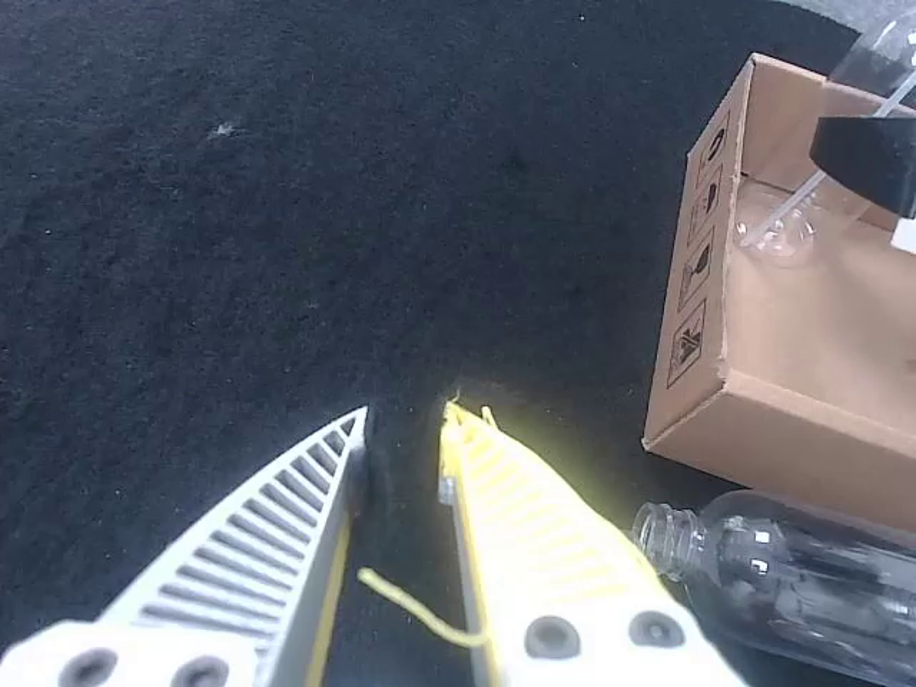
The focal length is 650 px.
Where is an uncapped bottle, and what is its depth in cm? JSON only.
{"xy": [780, 574], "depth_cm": 17.1}
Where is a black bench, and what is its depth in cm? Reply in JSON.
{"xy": [216, 215], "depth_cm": 24.3}
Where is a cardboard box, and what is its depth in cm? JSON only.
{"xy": [716, 317], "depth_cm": 19.6}
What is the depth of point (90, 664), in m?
0.072
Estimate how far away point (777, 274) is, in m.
0.264
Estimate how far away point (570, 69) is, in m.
0.318
